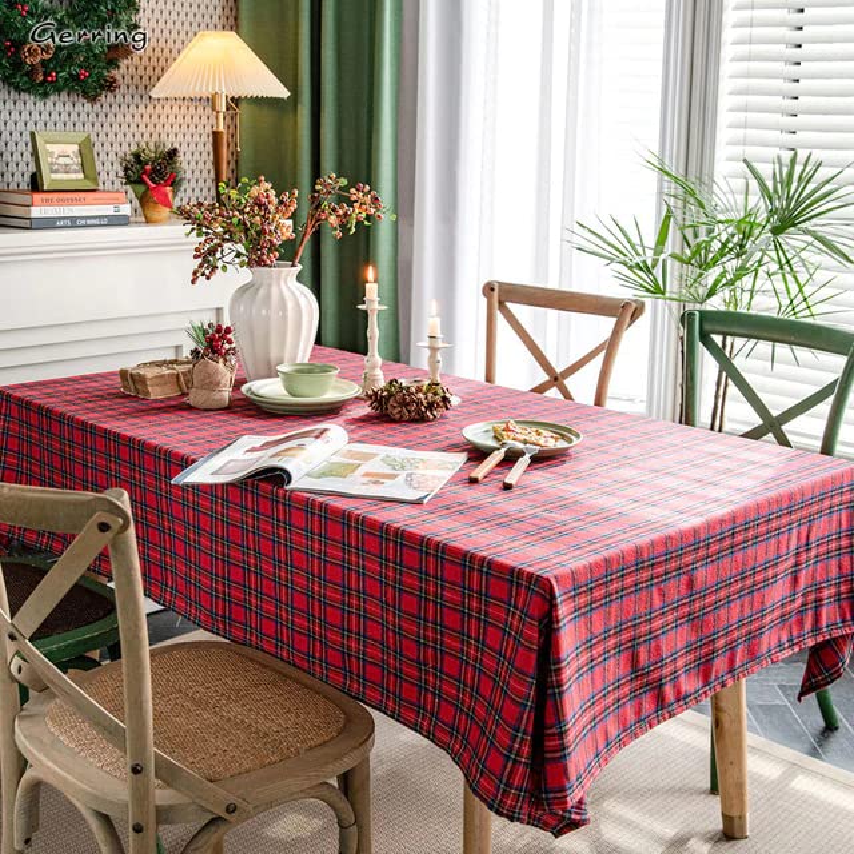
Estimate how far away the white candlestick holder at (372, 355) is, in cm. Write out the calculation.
Opposite edges: (365, 297), (366, 395)
Actual span ≈ 20.5 cm
Span in the image = sqrt((366 - 365)^2 + (395 - 297)^2) = 98 px
Focal length ≈ 1190 px
Distance from the camera = focal length * actual span / span in the image = 1190 * 20.5 / 98 = 248.9 cm
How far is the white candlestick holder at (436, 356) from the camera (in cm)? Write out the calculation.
Opposite edges: (426, 339), (441, 381)
Actual span ≈ 9.0 cm
Span in the image = sqrt((441 - 426)^2 + (381 - 339)^2) = 45 px
Distance from the camera = focal length * actual span / span in the image = 1190 * 9.0 / 45 = 238.0 cm
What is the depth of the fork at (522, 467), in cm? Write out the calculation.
Opposite edges: (533, 445), (504, 489)
Actual span ≈ 8.5 cm
Span in the image = sqrt((533 - 504)^2 + (489 - 445)^2) = 53 px
Distance from the camera = focal length * actual span / span in the image = 1190 * 8.5 / 53 = 190.8 cm
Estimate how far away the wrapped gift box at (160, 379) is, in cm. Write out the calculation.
Opposite edges: (120, 384), (192, 375)
Actual span ≈ 14.8 cm
Span in the image = sqrt((192 - 120)^2 + (384 - 375)^2) = 73 px
Distance from the camera = focal length * actual span / span in the image = 1190 * 14.8 / 73 = 241.3 cm
